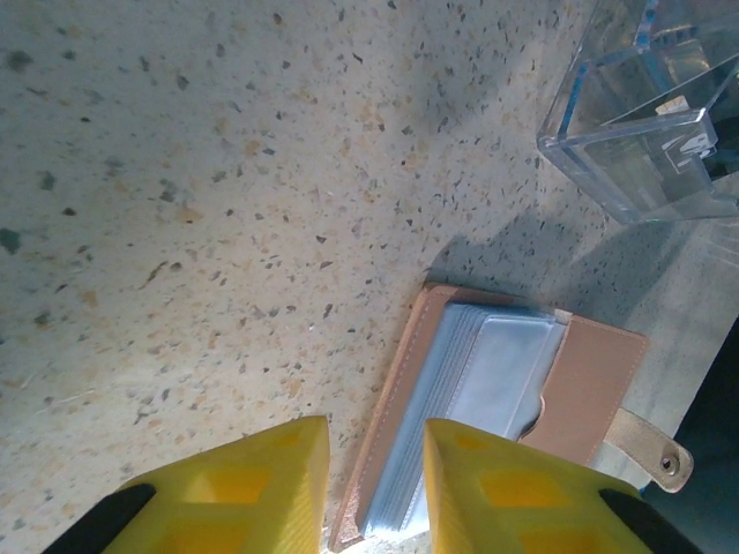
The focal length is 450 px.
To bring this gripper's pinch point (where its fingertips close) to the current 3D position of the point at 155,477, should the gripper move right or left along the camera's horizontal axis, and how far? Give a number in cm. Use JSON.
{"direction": "left", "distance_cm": 3.3}

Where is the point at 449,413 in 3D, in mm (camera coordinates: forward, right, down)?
(161, 29, 49)

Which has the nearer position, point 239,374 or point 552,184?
point 239,374

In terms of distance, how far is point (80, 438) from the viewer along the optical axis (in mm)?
95

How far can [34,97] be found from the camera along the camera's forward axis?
7.1cm

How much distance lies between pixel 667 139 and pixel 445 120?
0.287 ft

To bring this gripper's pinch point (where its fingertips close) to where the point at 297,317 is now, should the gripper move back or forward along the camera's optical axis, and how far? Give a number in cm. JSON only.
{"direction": "forward", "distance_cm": 2.8}

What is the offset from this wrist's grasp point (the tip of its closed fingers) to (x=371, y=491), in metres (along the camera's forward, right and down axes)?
(0.068, -0.001, 0.043)

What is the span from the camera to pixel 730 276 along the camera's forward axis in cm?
45.2

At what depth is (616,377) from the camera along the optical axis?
0.750ft

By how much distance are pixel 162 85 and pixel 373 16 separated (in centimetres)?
5.1

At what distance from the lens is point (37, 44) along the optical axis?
6.9 cm

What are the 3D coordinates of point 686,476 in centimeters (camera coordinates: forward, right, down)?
(21.0, 15.0, 9.5)

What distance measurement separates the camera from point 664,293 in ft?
1.08

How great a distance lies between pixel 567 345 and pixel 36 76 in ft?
0.69

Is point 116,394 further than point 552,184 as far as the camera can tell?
No

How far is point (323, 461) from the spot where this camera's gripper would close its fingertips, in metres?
0.01

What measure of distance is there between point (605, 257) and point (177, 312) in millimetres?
217

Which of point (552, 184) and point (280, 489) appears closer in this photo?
point (280, 489)

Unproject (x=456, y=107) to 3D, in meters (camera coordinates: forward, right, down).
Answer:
(0.129, 0.025, -0.049)

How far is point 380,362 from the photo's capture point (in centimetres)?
15.0

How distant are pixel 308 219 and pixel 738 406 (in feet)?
2.38

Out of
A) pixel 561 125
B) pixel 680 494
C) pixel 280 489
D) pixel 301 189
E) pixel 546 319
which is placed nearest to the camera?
pixel 280 489

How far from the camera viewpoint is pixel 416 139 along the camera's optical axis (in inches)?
4.89

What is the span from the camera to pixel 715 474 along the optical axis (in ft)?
1.98

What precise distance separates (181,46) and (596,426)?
24.9 centimetres

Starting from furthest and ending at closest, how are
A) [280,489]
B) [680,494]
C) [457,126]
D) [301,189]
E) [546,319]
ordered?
[680,494] → [546,319] → [457,126] → [301,189] → [280,489]
